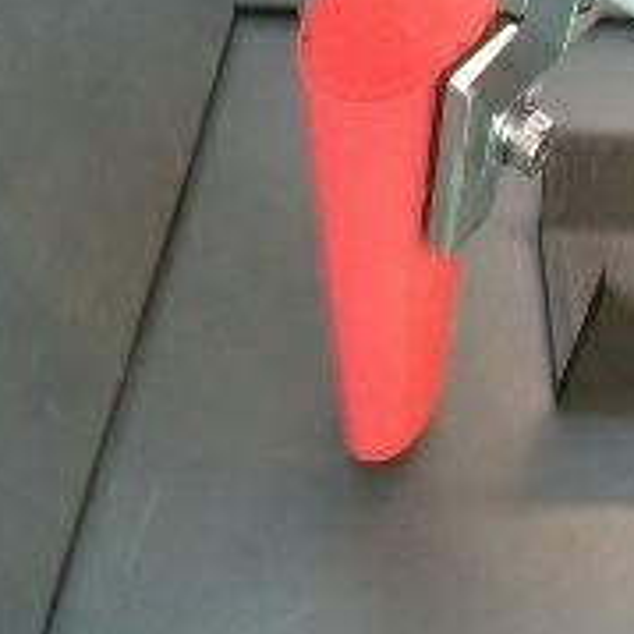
Let me know the depth of the surface at (161, 501).

257 mm.

Could you estimate how far the surface at (394, 511) is from the camera?

244 mm.

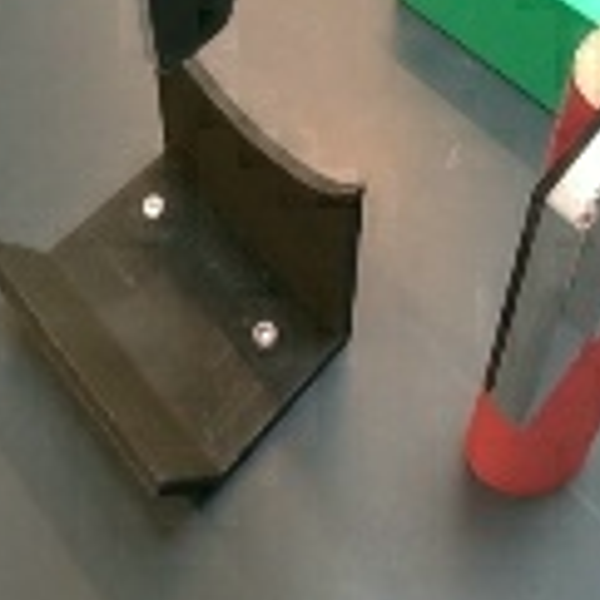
Let me know the depth of the surface at (190, 106).

344 mm.

Could you estimate how far the surface at (270, 27) is from the camera?

441 mm.

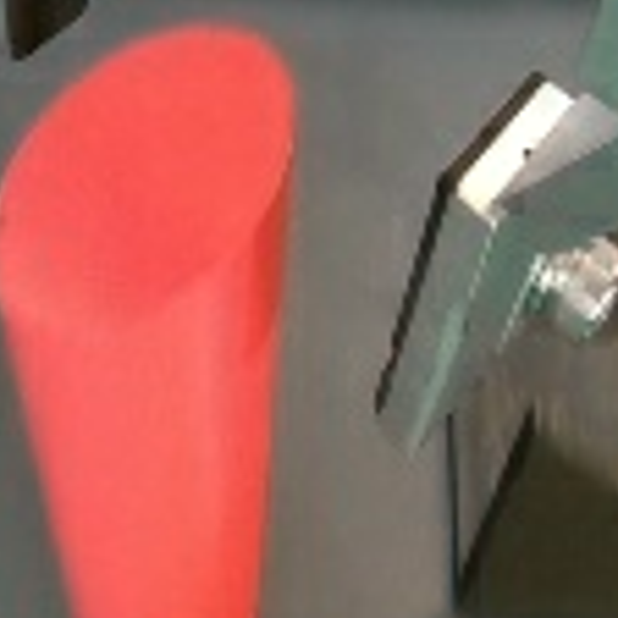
Let me know the depth of the surface at (466, 543).

266 mm.

Could you estimate how far the surface at (46, 267) is from the camera?

114 mm.

